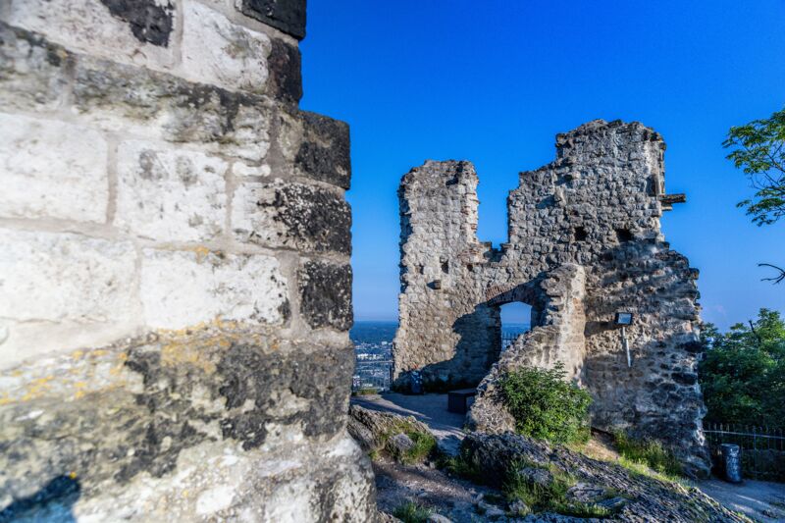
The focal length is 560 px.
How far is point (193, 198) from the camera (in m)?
1.81
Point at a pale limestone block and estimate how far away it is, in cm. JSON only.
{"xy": [210, 288], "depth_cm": 182.6}
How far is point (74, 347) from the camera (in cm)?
162.8
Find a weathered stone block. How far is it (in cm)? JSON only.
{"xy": [172, 108], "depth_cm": 180.4}
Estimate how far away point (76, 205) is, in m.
1.65
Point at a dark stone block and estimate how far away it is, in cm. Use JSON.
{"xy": [325, 150], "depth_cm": 207.7}
